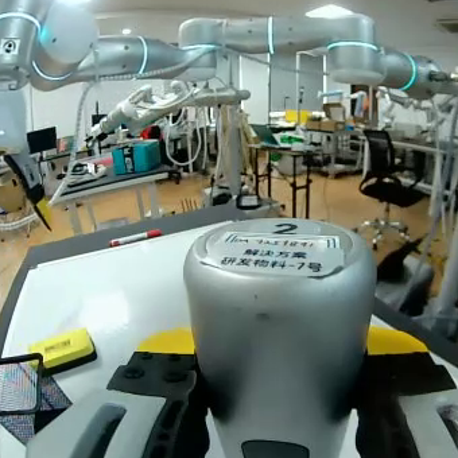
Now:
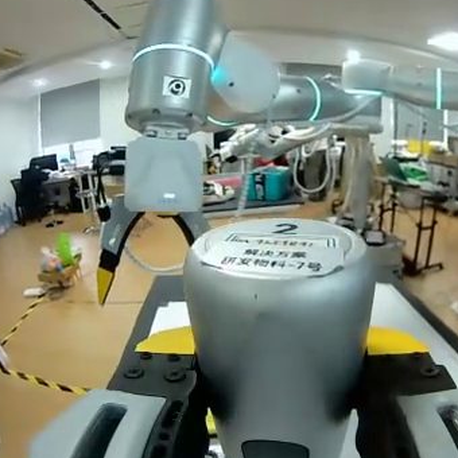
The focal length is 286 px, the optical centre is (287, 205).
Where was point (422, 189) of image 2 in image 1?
[293, 150]
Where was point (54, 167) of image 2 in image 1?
out of view
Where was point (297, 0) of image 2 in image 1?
out of view
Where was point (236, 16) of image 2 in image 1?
out of view
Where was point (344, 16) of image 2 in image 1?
out of view
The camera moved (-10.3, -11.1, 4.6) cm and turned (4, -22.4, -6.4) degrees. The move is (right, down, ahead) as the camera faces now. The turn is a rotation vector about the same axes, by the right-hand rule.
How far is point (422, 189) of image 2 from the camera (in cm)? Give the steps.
Same point in image 1: (293, 150)
Lens distortion: too large to triangulate
Depth: about 209.6 cm
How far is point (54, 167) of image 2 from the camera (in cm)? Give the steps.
Same point in image 1: out of view, so can't triangulate
Depth: about 414.1 cm
